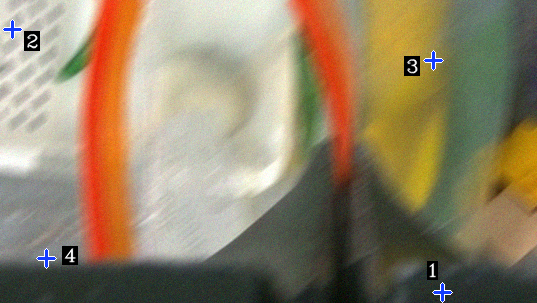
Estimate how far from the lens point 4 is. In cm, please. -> Roughly 44.6cm from the viewpoint.
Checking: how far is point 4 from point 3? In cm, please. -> I'd say 30.8cm.
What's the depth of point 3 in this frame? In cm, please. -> 25.7cm from the camera.
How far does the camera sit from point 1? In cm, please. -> The camera is 3.3cm from point 1.
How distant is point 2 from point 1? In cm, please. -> 41.6cm
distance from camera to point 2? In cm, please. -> Estimated at 40.4cm.
